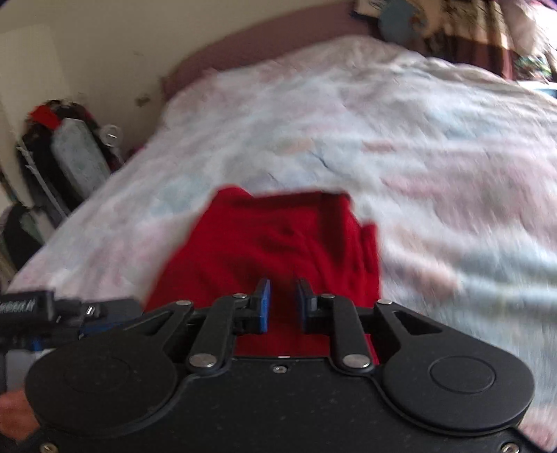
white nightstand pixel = white nightstand not found
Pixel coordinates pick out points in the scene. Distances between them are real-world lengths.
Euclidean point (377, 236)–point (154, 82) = 2429mm
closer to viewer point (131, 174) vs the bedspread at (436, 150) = the bedspread at (436, 150)
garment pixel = (275, 240)
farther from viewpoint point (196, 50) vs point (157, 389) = point (196, 50)
